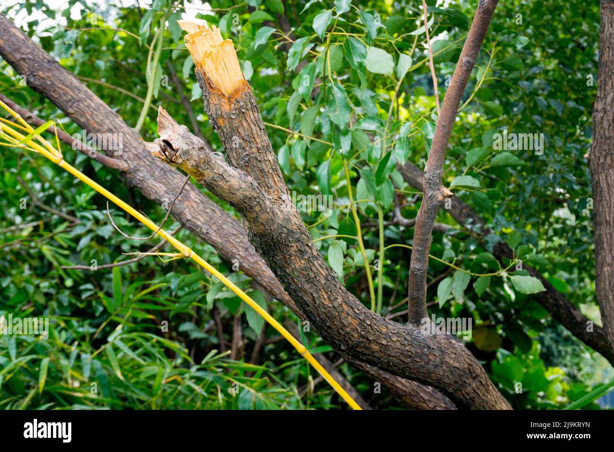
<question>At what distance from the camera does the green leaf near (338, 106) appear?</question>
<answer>114.4 cm</answer>
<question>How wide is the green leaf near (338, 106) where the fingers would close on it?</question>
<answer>3.3 cm</answer>
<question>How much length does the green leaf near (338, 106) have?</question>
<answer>6.8 cm</answer>
